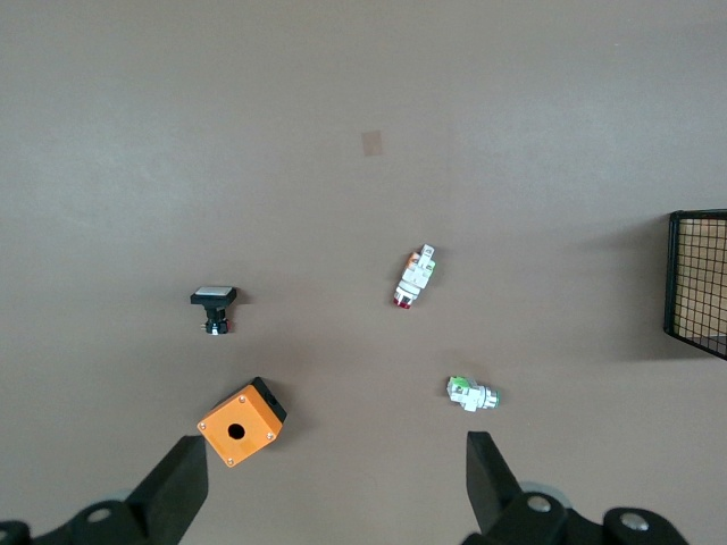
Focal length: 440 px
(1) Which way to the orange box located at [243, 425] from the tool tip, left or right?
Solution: left
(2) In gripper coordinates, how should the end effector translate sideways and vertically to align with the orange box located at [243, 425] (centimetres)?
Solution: 14.4 centimeters to the left / 15.4 centimeters down
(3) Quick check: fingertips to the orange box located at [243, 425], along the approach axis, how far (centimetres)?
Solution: 36.8 centimeters
